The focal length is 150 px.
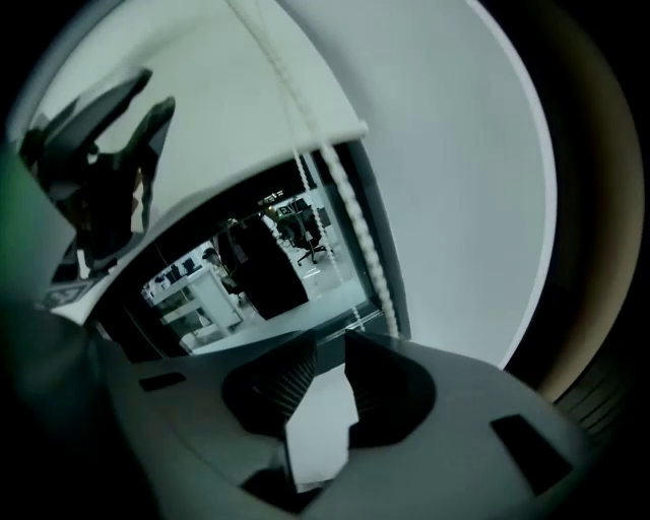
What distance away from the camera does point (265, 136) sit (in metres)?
0.151

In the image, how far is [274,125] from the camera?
15.1cm

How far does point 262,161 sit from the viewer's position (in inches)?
6.08

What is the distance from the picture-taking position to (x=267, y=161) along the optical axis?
158 mm

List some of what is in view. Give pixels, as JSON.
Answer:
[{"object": "white window sill", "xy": [320, 420]}]

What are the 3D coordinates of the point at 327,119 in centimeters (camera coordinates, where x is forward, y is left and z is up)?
(16.3, -0.2, 18.2)

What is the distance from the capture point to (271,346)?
7.2 cm

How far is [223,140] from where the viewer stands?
14.1 centimetres

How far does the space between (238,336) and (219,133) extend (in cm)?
103.3

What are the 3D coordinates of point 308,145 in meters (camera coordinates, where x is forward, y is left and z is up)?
(0.166, 0.022, 0.138)

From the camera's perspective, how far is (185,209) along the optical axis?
149mm

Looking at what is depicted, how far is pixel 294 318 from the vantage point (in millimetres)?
754

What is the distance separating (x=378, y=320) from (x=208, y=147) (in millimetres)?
629
